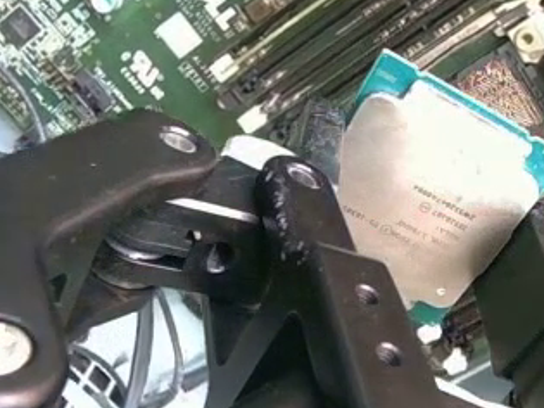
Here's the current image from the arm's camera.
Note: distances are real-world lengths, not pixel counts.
How far do you reckon the point at (227, 374) is from the point at (306, 137)?
52 mm
Estimate depth: the point at (227, 374).
102 mm
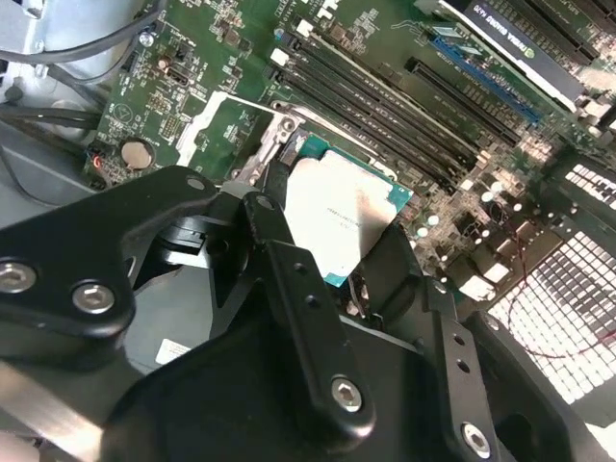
How far do you reckon the point at (396, 150) is from the point at (488, 269)?
116 mm
Estimate depth: the point at (75, 271).
64 mm
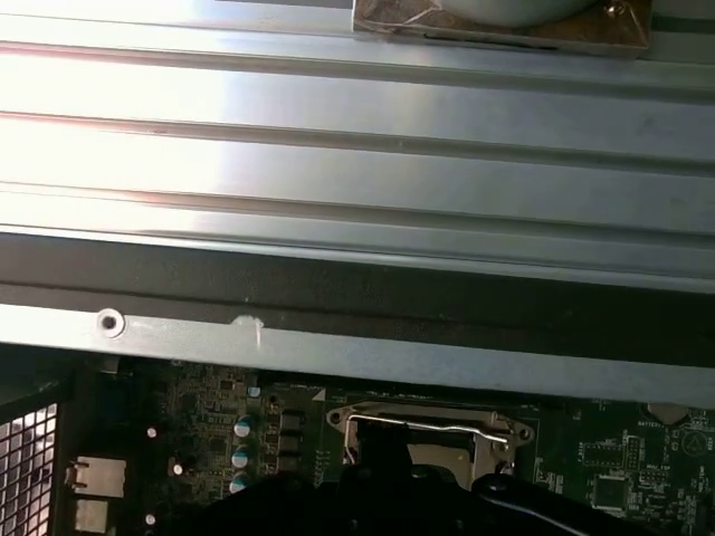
How far do you reckon the point at (631, 189) is from the point at (261, 107)?
215 mm
Estimate depth: the point at (261, 107).
252 mm
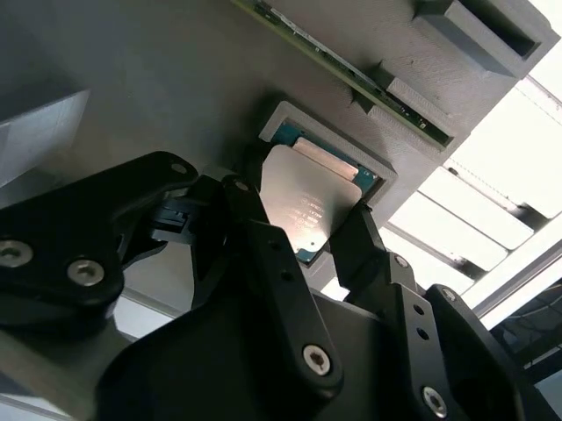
How far do you reckon the point at (456, 248) is from the point at (128, 41)?
180 mm
Estimate depth: the point at (128, 41).
130 mm
